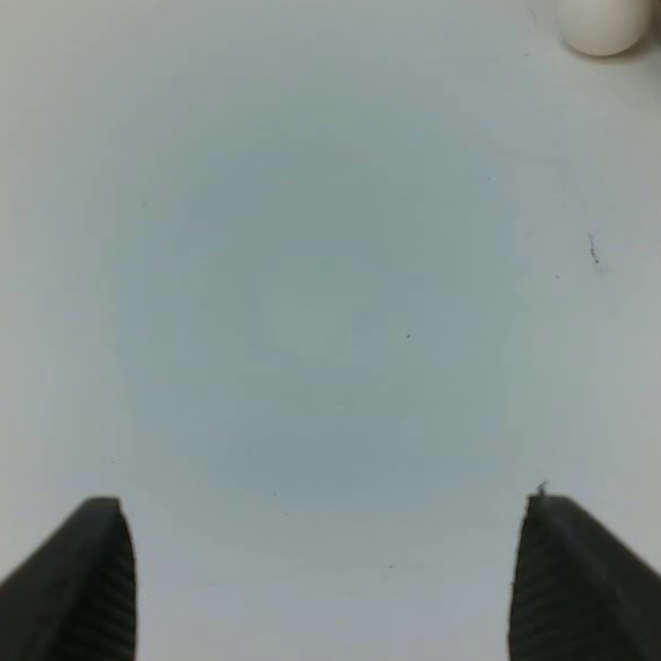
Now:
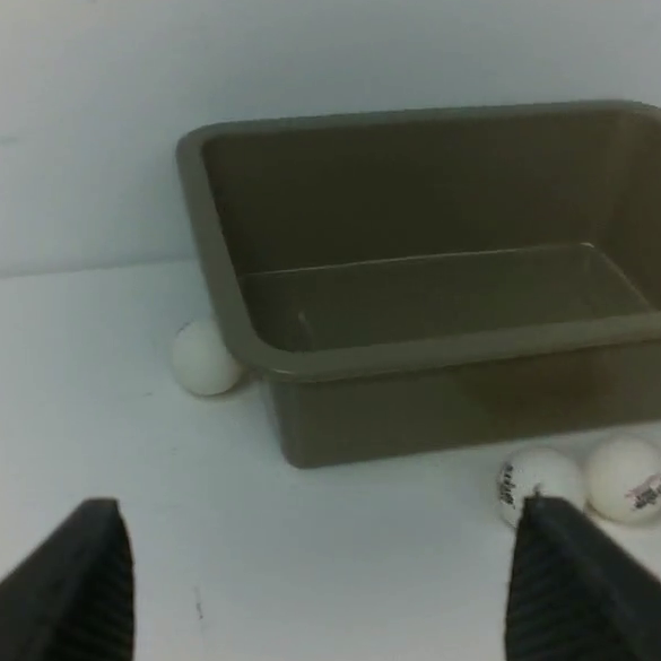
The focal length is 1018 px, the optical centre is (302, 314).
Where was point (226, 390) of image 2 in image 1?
[627, 48]
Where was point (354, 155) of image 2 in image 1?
out of view
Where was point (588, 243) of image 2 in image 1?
out of view
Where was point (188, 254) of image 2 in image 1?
out of view
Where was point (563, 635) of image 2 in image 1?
on the gripper
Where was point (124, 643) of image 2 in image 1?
on the gripper
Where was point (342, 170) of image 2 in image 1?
out of view
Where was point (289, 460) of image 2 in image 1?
out of view
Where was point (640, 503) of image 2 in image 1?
out of view
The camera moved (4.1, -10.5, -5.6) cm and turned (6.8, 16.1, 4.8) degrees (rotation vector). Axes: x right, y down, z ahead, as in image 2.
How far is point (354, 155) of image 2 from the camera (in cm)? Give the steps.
Same point in image 1: out of view, so can't triangulate
Estimated depth ≈ 59.7 cm
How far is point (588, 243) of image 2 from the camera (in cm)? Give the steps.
Same point in image 1: out of view, so can't triangulate
Estimated depth ≈ 66.7 cm
